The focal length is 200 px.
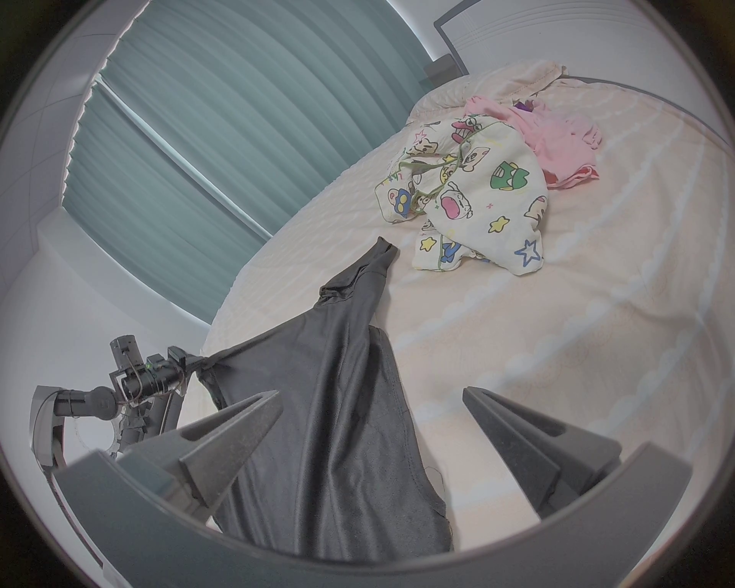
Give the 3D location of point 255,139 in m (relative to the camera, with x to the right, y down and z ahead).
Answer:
(-0.758, -1.056, 1.025)

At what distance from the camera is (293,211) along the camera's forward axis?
1.45 metres

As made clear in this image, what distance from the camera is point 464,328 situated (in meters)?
0.18

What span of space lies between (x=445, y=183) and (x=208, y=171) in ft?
5.60

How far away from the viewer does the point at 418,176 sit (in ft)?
0.86

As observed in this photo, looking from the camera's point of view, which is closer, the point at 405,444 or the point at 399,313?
the point at 405,444

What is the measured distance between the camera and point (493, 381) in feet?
0.45

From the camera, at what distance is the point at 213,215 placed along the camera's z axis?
51.31 inches

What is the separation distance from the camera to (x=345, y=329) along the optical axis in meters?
0.26

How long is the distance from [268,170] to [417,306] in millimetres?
1531

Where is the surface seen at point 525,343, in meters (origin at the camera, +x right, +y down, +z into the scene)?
(0.130, 0.041, 0.134)

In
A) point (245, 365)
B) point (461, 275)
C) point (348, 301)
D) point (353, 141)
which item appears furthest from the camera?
point (353, 141)

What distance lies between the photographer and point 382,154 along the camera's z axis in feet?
2.40

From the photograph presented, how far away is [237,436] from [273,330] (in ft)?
1.20

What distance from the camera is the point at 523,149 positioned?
0.17 m

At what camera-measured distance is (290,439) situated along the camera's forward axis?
219mm

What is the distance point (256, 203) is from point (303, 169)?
0.45 m

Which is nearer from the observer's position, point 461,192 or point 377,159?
point 461,192

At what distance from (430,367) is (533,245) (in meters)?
0.15

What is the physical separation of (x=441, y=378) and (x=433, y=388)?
0.01 m

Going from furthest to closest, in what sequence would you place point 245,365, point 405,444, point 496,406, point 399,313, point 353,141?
point 353,141, point 245,365, point 399,313, point 405,444, point 496,406

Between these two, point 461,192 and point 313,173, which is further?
point 313,173

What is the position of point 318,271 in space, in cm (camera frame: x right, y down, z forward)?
(-10.8, -5.1, 43.6)
